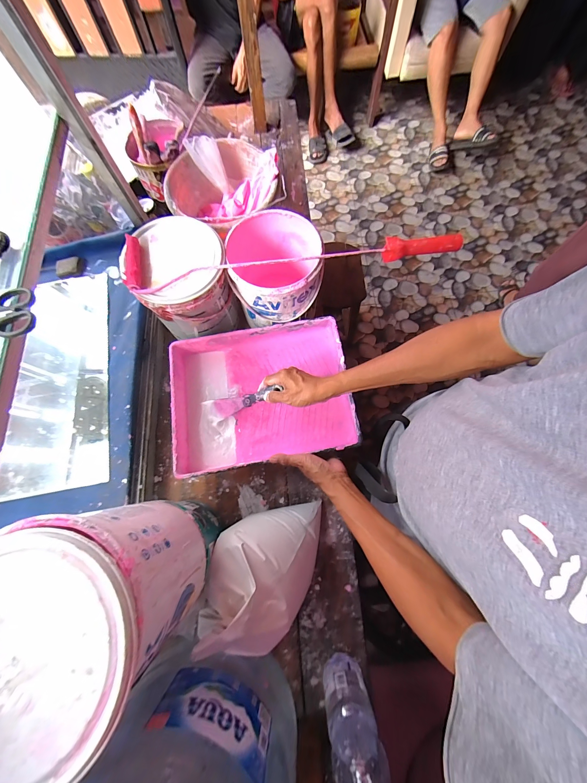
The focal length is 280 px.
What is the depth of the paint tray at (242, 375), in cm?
57.8
